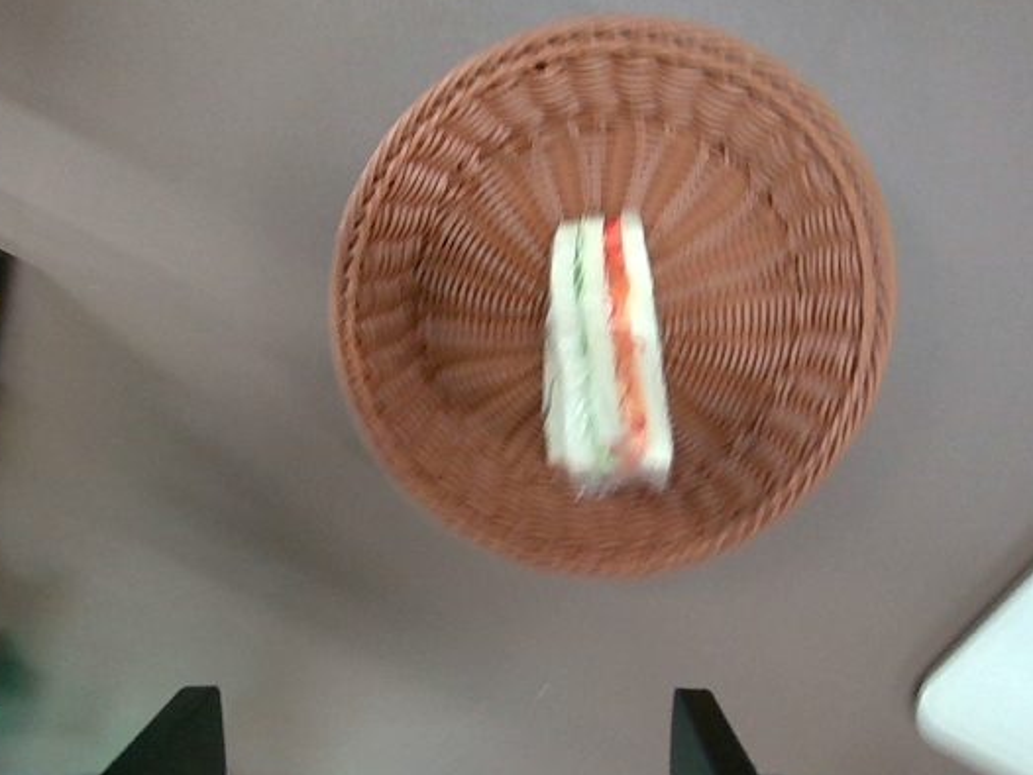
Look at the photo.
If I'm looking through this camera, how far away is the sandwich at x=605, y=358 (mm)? 363 mm, roughly.
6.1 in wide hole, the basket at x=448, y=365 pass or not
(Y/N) N.
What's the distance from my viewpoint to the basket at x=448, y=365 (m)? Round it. 0.46 m.
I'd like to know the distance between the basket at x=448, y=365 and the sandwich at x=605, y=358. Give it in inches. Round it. About 5 in.
